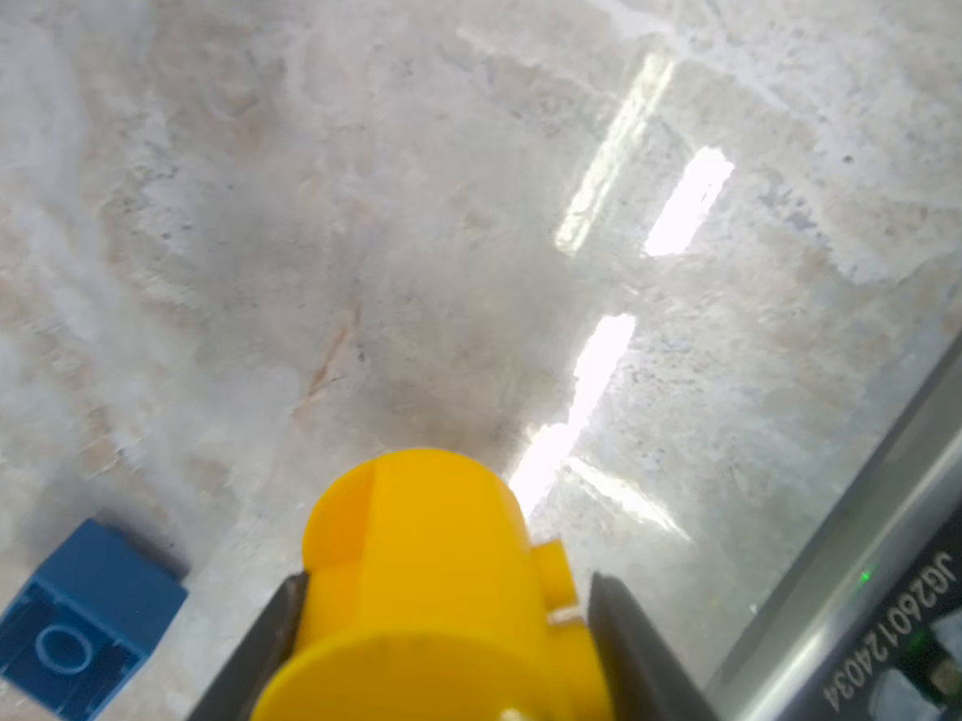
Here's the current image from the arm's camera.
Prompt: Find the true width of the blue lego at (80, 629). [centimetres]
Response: 3.1 centimetres or so.

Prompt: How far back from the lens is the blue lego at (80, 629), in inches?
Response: Somewhere near 5.1 inches.

